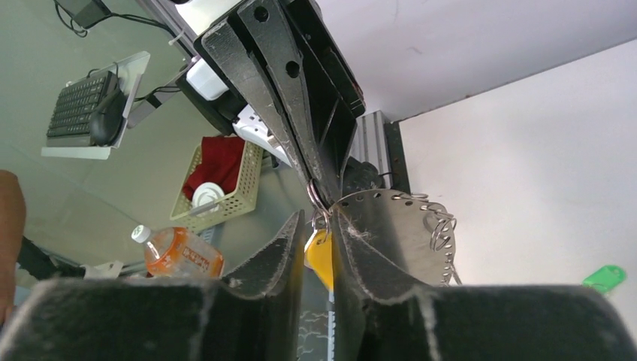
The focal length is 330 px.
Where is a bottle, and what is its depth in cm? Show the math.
Position in the image: (179, 256)
Endpoints: (144, 250), (221, 255)
Size in the image = sqrt((221 - 144)**2 + (255 - 250)**2) = 77 px
True size ~ 15.4 cm
Distance = focal length * true size / size in the image = 330 * 15.4 / 77 = 66.0 cm
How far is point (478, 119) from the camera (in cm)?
64.1
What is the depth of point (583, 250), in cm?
42.4
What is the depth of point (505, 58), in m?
0.681
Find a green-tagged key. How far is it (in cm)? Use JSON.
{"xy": [605, 280], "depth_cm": 39.1}
